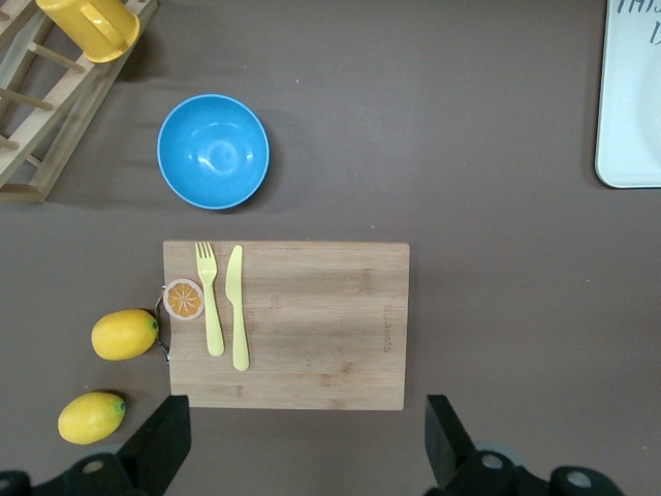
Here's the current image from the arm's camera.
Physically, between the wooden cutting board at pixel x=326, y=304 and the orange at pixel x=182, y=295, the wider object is the wooden cutting board.
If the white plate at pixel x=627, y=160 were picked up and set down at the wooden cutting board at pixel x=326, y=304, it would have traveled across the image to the left.
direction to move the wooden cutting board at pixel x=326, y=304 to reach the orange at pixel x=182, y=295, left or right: left
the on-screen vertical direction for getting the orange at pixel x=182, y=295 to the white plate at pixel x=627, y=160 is up
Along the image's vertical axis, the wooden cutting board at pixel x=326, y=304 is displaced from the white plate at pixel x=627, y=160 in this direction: down.
